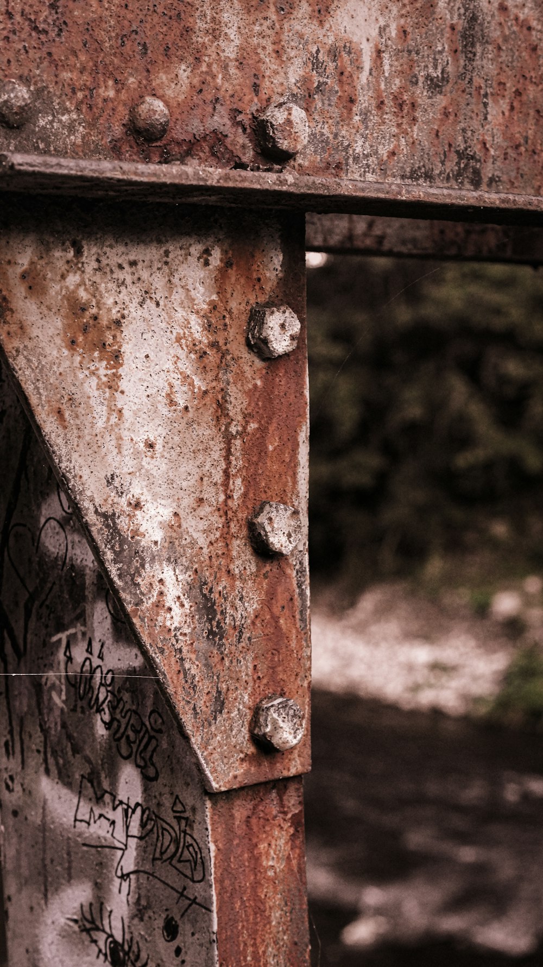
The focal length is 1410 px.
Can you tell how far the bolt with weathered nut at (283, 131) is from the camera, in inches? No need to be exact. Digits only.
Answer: 34
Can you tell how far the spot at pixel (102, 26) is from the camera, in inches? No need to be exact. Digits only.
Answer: 33
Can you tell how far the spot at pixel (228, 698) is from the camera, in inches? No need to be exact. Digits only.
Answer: 36
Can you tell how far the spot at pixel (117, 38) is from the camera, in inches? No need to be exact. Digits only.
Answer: 33
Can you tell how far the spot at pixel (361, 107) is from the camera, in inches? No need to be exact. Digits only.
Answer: 35
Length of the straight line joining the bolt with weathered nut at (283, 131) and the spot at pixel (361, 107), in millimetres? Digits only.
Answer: 65
